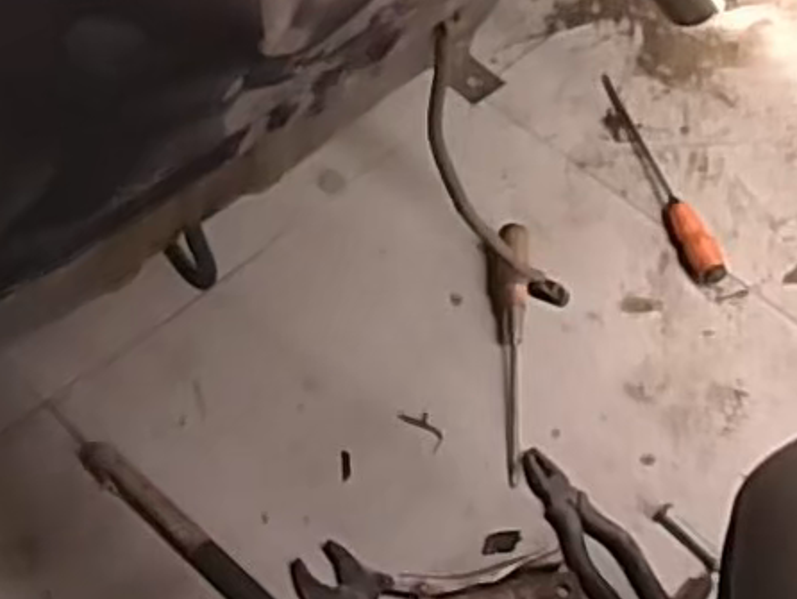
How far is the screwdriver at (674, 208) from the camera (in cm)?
113.8
